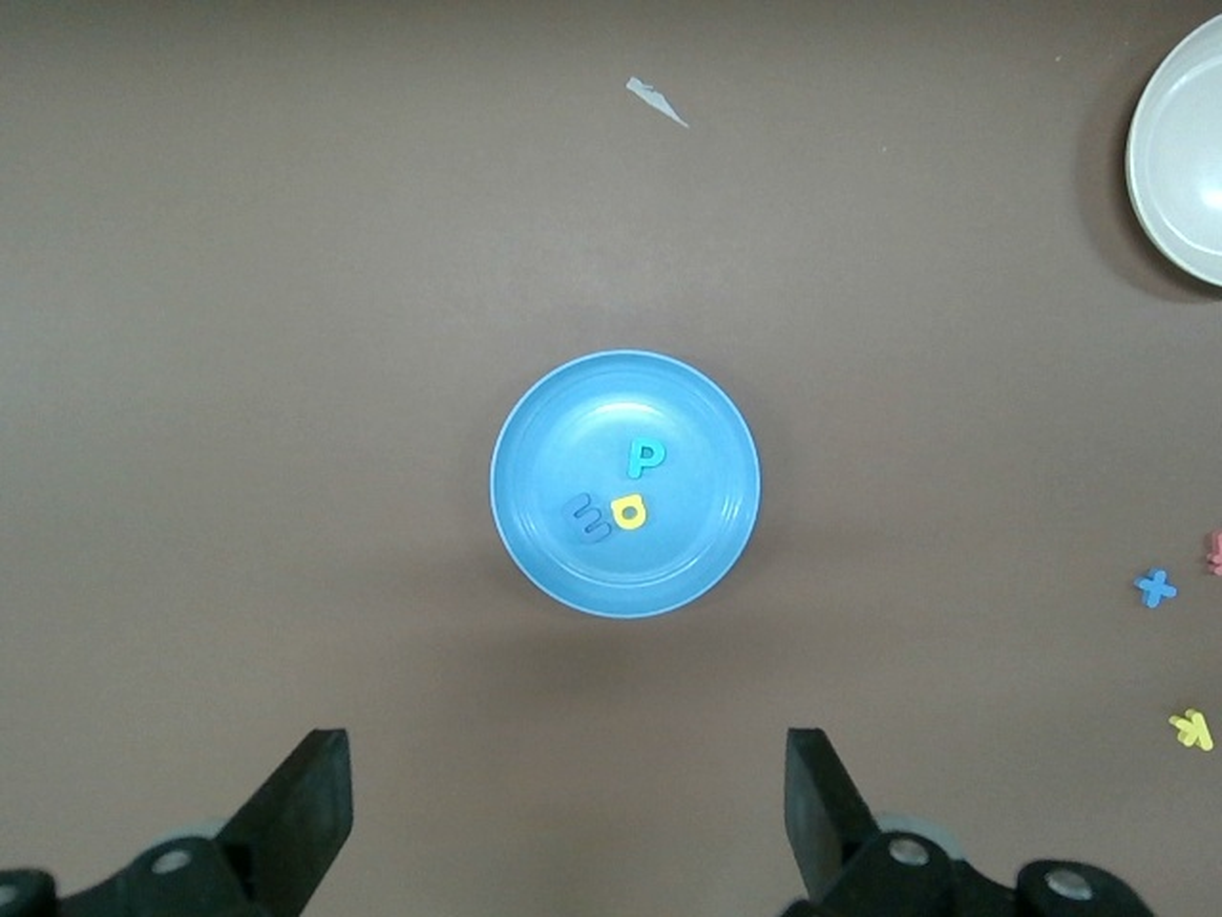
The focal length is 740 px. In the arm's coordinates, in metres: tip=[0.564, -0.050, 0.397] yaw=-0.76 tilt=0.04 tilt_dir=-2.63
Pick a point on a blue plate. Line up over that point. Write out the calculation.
Blue plate: pixel (625, 463)
Where the gripper would land: (610, 482)
Gap right in the image ≈ 0.012 m
Gap up in the image ≈ 0.014 m
Image right, in the arm's axes = (cos(yaw), sin(yaw)) = (cos(-0.76), sin(-0.76)) = (0.725, -0.689)
Image up, in the arm's axes = (-sin(yaw), cos(yaw)) = (0.689, 0.725)
Move = gap right × image right + gap up × image up = 0.012 × (0.725, -0.689) + 0.014 × (0.689, 0.725) = (0.018, 0.002) m
New position = tip + move = (0.564, -0.050) + (0.018, 0.002) = (0.582, -0.048) m
Distance to move = √(0.018² + 0.002²) = 0.018 m
Already lined up (within 0.02 m)? 0.018 < 0.02, so yes
